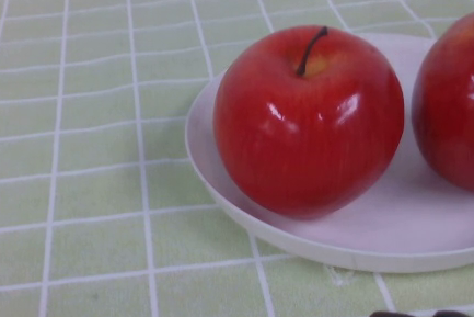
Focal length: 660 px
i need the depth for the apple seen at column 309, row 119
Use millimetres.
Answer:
262
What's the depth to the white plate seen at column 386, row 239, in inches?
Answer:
12
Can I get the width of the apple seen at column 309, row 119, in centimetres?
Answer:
8
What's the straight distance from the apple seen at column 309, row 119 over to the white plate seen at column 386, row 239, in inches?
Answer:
3
